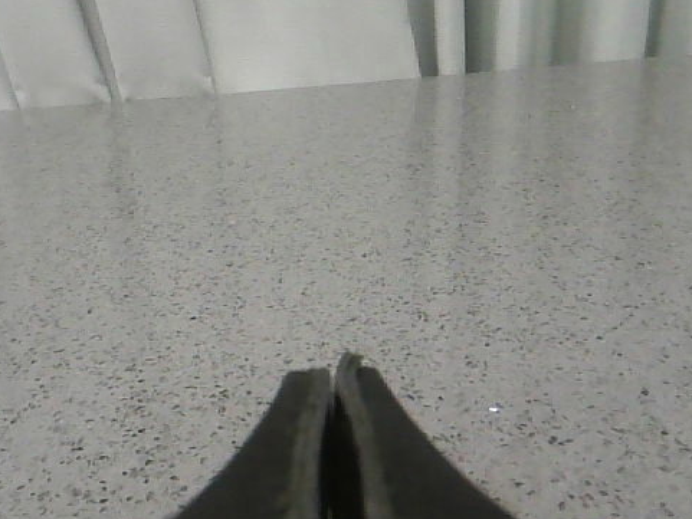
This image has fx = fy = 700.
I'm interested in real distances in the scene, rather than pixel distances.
> Between pixel (482, 314) and pixel (253, 387), how far is it?
Around 9.7 centimetres
> Measured from the camera, is pixel (482, 314) farther than pixel (413, 71)?
No
> Which of pixel (81, 209) or pixel (87, 360) is the shorter distance from the camera?
Pixel (87, 360)
